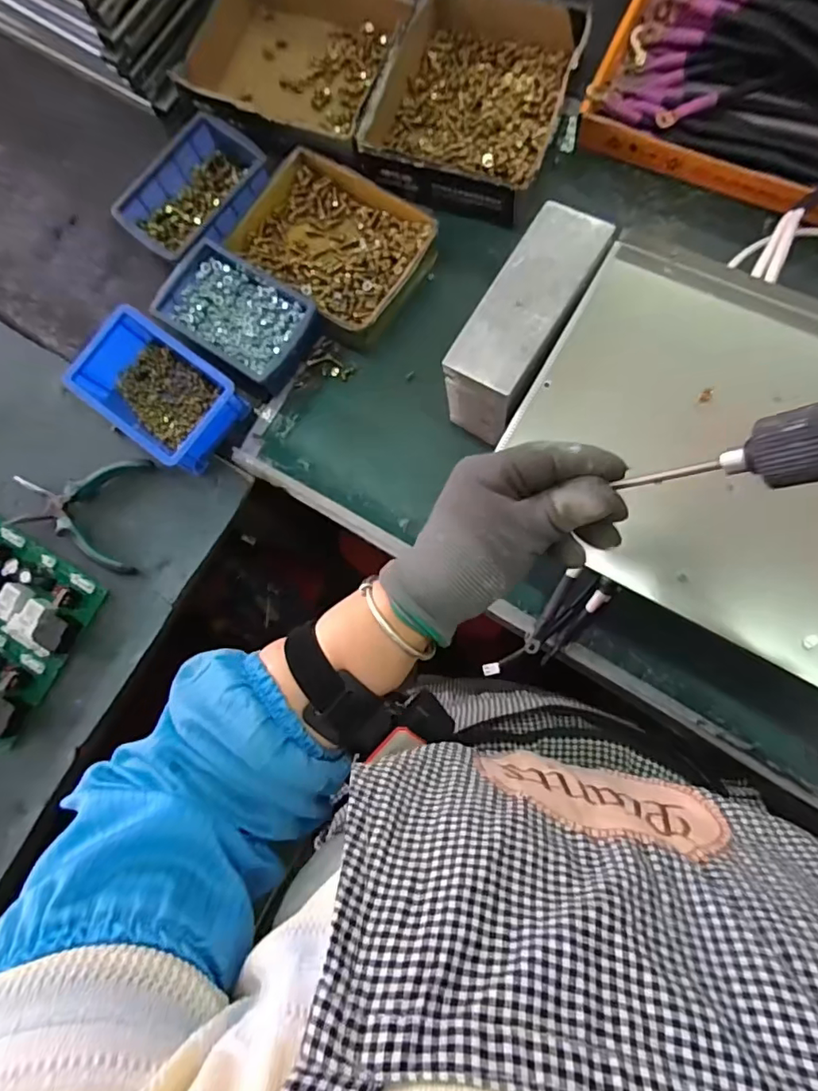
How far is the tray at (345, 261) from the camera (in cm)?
54.8
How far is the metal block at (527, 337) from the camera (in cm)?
46.8
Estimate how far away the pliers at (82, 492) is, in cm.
54.4
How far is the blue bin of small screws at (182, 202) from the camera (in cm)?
55.8
